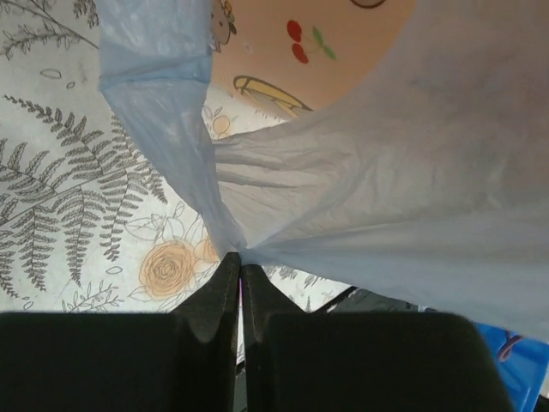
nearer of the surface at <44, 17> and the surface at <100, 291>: the surface at <44, 17>
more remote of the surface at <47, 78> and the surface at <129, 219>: the surface at <129, 219>
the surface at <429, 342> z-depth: 3 centimetres
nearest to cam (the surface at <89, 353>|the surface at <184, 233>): the surface at <89, 353>
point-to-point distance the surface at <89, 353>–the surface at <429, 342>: 3 centimetres
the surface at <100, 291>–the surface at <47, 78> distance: 12 centimetres
